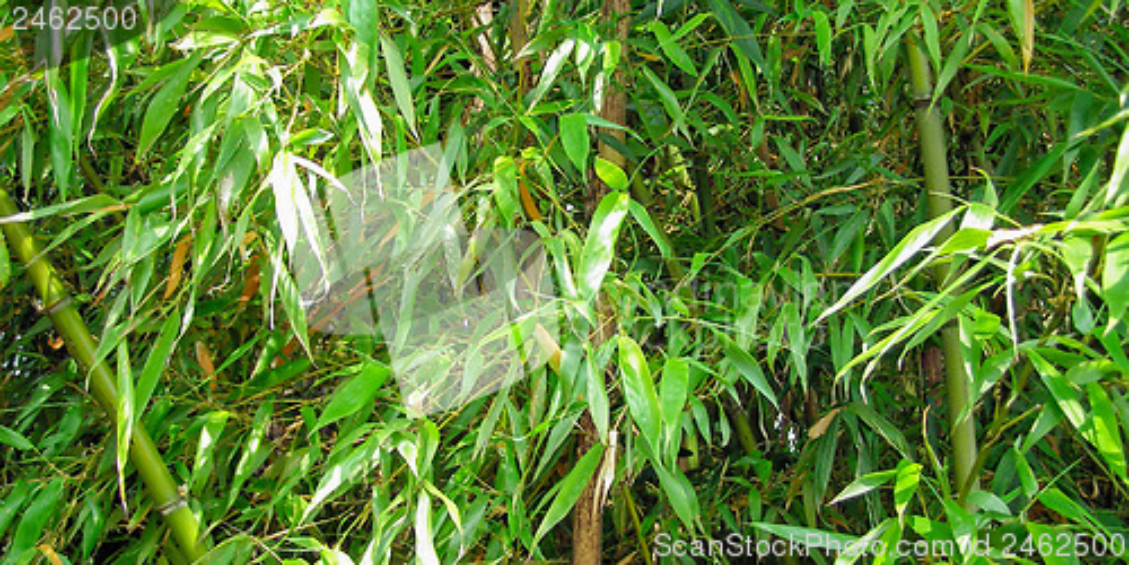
Between the bamboo leaf located at (893, 261) and the green bamboo leaf located at (125, 412), the more distant from the lens is the green bamboo leaf.
The true length of the bamboo leaf located at (893, 261), not its pixel size, is 0.14 m.
Physically, the green bamboo leaf located at (125, 412) is about 0.15 m in length.
In the real scene, the bamboo leaf located at (893, 261) and the green bamboo leaf located at (125, 412) are separated by 0.72 m, point to point.
A gripper closing on the green bamboo leaf located at (125, 412) needs an opening of about 0.02 m.
Looking through the camera, the yellow-green bamboo cane located at (942, 270) is about 1.34 m away.
